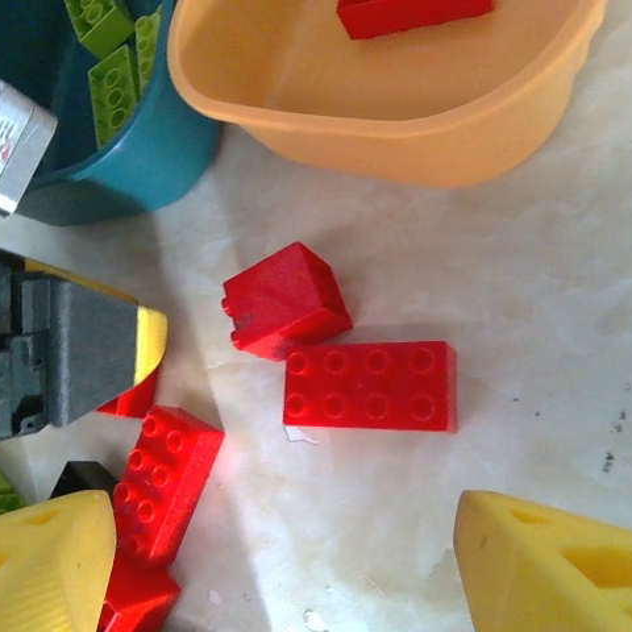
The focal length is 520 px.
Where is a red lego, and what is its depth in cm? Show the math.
Location: (283, 303)
Endpoints: (235, 325), (334, 280)
Apparent span = √((334 - 235)² + (325 - 280)²) = 109 px
Physical span ≈ 4.6 cm
Distance from the camera = focal length · physical span / apparent span = 520 · 4.6 / 109 = 21.9 cm
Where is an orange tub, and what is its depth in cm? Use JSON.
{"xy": [362, 88], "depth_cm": 24.0}
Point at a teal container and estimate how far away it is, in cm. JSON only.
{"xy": [20, 42], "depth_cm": 33.2}
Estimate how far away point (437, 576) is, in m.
0.18
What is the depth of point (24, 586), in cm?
6.3
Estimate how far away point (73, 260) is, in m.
0.32
